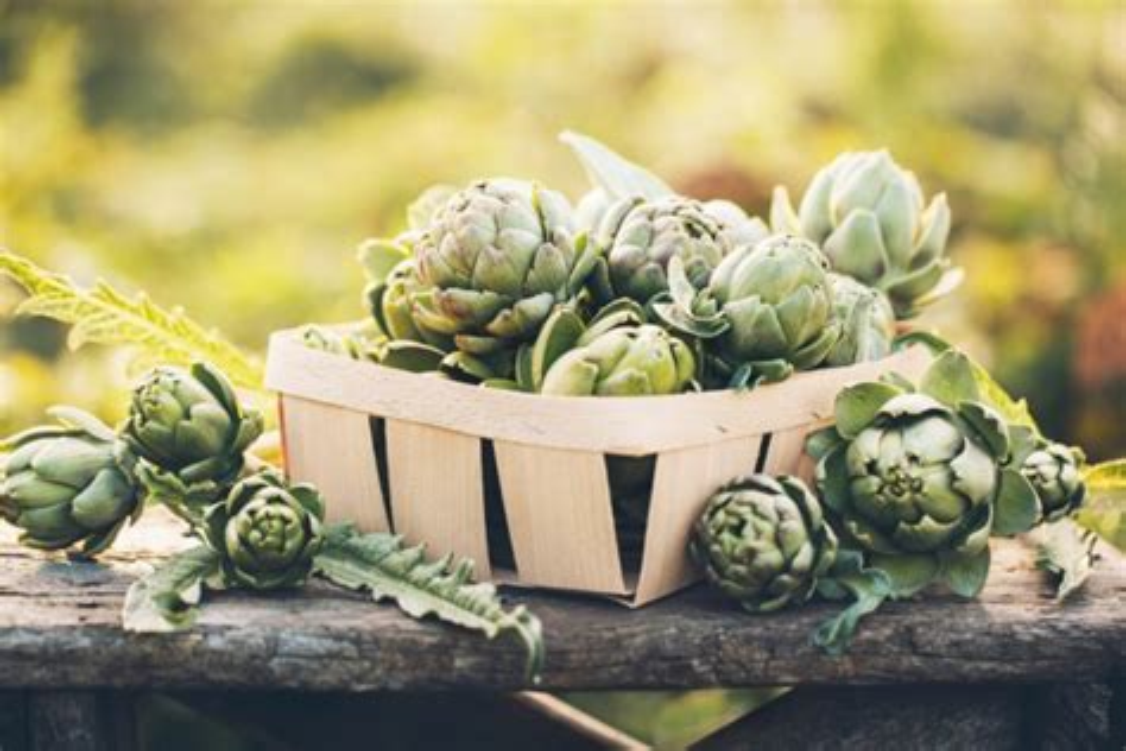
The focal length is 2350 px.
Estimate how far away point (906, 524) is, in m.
1.036
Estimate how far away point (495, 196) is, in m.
1.036
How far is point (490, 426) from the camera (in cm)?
102.4
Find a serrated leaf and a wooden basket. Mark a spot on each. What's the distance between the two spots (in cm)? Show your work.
Serrated leaf: pixel (426, 585), depth ≈ 103.0 cm
Wooden basket: pixel (538, 459), depth ≈ 101.7 cm
Offset across the image ≈ 7.4 cm
Depth offset = 103.0 - 101.7 = 1.3 cm
Total distance = √(offset across the image² + depth offset²) = √(7.4² + 1.3²) = 7.5 cm
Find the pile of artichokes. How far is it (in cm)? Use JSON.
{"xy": [649, 272], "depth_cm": 106.5}
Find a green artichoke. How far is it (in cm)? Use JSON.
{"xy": [922, 476], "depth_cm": 102.9}
